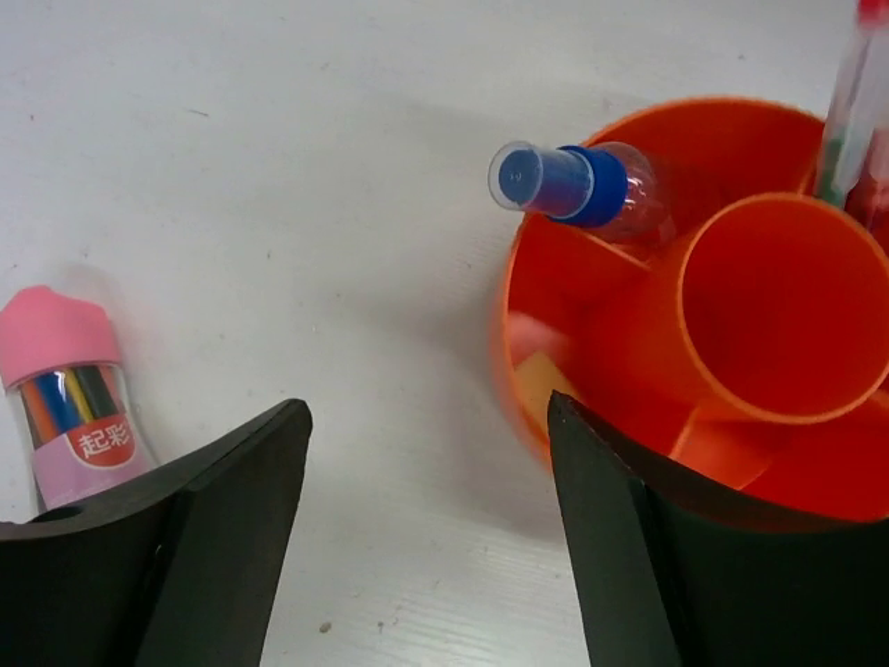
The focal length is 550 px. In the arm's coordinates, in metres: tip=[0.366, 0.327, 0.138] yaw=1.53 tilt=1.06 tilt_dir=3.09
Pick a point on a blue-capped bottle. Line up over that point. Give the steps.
Blue-capped bottle: pixel (570, 182)
Going straight down, the gripper lands at: (431, 421)
Error right in the picture ≈ 0.037 m
Error up in the picture ≈ 0.056 m
Picture right, in the arm's axes = (cos(yaw), sin(yaw)) = (cos(1.53), sin(1.53)) = (0.041, 0.999)
Picture up, in the arm's axes = (-sin(yaw), cos(yaw)) = (-0.999, 0.041)
Move = error right × picture right + error up × picture up = 0.037 × (0.041, 0.999) + 0.056 × (-0.999, 0.041) = (-0.054, 0.039) m
Target = tip + move = (0.366, 0.327) + (-0.054, 0.039) = (0.312, 0.366) m
Distance to move = √((-0.054)² + 0.039²) = 0.067 m
Lined up before moving (within 0.02 m)? 0.067 ≥ 0.02, so no
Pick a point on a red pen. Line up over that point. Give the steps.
Red pen: pixel (849, 111)
Going straight down, the gripper lands at: (431, 421)
Error right in the picture ≈ 0.127 m
Error up in the picture ≈ 0.086 m
Picture right, in the arm's axes = (cos(yaw), sin(yaw)) = (cos(1.53), sin(1.53)) = (0.041, 0.999)
Picture up, in the arm's axes = (-sin(yaw), cos(yaw)) = (-0.999, 0.041)
Move = error right × picture right + error up × picture up = 0.127 × (0.041, 0.999) + 0.086 × (-0.999, 0.041) = (-0.081, 0.130) m
Target = tip + move = (0.366, 0.327) + (-0.081, 0.130) = (0.285, 0.457) m
Distance to move = √((-0.081)² + 0.130²) = 0.153 m
Lined up before moving (within 0.02 m)? 0.153 ≥ 0.02, so no
